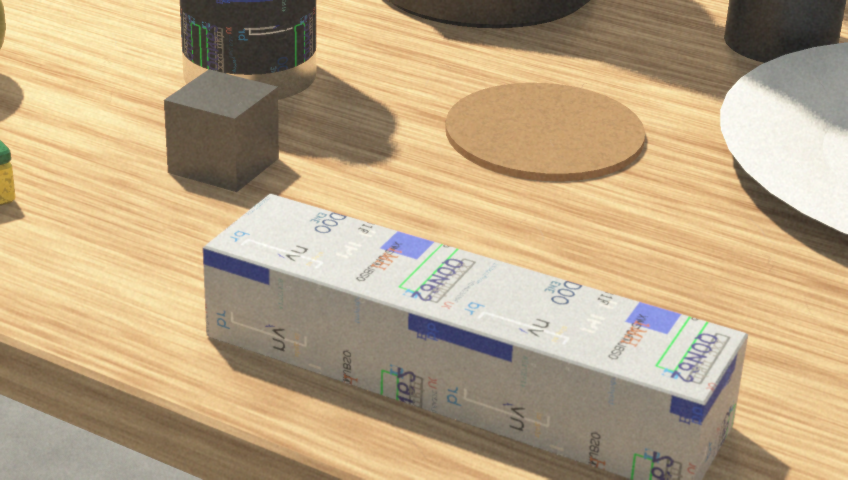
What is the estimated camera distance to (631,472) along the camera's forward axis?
0.549m

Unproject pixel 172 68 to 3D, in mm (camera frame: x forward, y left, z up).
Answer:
(817, 126, 86)

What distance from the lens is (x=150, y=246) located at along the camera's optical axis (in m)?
0.670

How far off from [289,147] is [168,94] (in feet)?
0.266

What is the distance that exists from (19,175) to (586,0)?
0.338m

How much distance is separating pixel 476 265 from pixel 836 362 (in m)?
0.144

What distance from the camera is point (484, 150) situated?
74.4 cm

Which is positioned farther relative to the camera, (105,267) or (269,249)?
(105,267)

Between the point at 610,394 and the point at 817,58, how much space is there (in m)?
0.345

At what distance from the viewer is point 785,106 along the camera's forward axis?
778mm

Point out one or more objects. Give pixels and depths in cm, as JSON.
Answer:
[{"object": "coaster", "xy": [545, 131], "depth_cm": 76.2}]

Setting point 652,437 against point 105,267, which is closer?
point 652,437

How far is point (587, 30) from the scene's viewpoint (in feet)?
2.872

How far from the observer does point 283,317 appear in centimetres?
59.2

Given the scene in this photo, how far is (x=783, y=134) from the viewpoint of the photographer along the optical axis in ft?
2.474

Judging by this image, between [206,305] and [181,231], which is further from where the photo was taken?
[181,231]

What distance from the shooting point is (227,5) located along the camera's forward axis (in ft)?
2.498

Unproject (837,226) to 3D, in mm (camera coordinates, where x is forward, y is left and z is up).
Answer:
(673, -171, 6)
